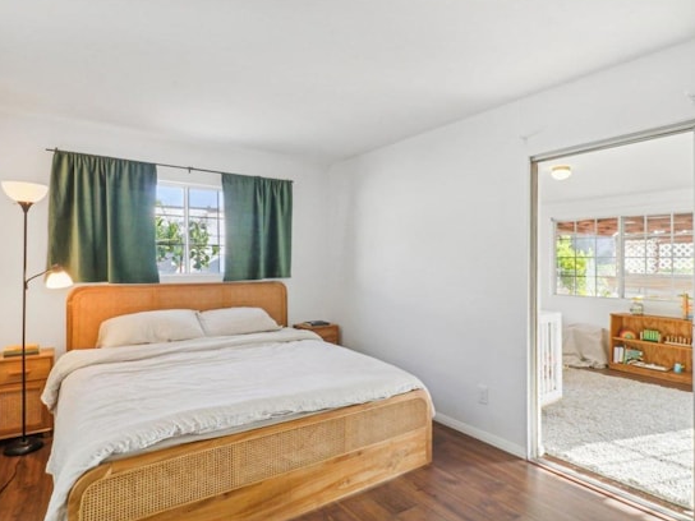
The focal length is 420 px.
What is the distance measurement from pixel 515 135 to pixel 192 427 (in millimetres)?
2718

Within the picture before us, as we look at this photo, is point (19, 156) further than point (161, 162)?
No

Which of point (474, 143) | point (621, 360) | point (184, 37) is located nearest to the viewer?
point (184, 37)

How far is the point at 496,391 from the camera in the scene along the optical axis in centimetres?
306

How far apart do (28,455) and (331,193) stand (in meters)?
3.53

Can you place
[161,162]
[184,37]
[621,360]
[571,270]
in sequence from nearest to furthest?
[184,37] < [161,162] < [621,360] < [571,270]

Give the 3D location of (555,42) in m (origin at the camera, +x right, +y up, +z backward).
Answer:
(1.06, 1.12, -2.16)

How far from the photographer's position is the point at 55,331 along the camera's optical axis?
3.37 m

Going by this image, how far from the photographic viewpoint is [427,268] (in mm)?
3618

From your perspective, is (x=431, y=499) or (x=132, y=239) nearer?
(x=431, y=499)

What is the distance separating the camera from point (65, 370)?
8.83 ft

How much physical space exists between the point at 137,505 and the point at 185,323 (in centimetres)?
184

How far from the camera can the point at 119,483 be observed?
174 centimetres

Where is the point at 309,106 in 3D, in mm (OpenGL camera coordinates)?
(-277, 1127, -3063)

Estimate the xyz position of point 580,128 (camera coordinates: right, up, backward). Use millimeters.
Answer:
(1432, 813, -2587)

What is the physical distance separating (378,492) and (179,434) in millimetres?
1212

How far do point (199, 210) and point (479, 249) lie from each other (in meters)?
2.67

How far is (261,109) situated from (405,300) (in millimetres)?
2052

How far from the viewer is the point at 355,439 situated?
2428 millimetres

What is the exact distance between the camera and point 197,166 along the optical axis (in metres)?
4.02

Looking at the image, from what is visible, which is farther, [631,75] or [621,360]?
[621,360]

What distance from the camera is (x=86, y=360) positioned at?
2.78 metres

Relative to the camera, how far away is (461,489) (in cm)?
245
